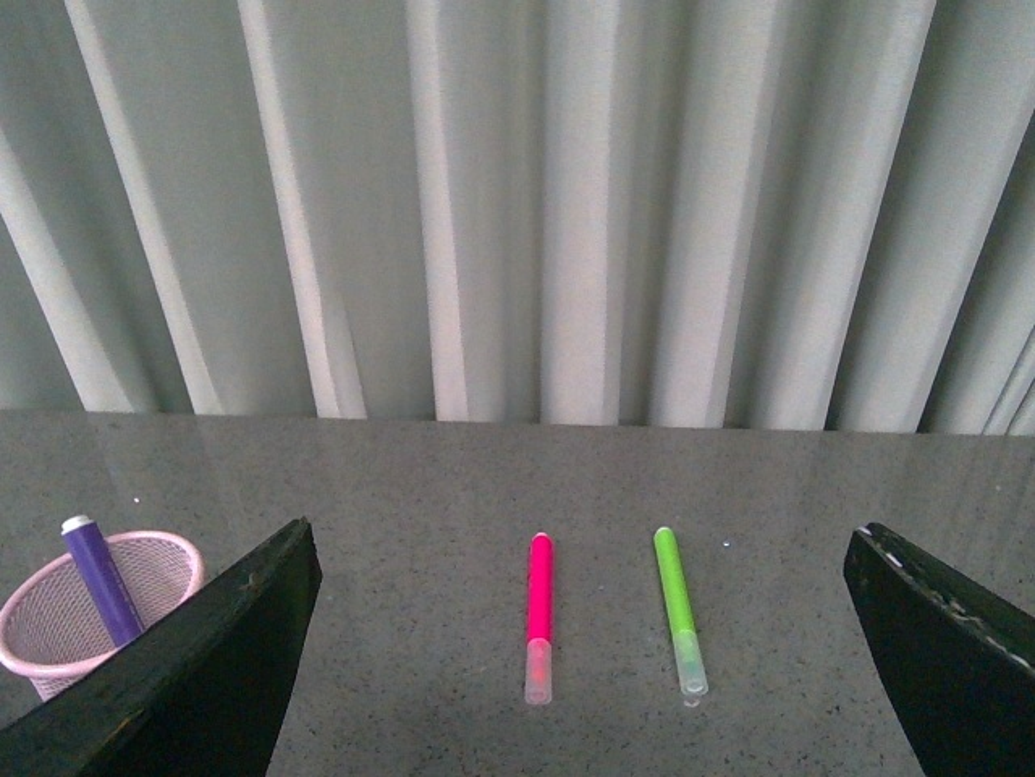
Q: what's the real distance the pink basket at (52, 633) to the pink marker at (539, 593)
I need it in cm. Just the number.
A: 27.4
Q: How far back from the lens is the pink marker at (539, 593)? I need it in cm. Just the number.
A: 43.0
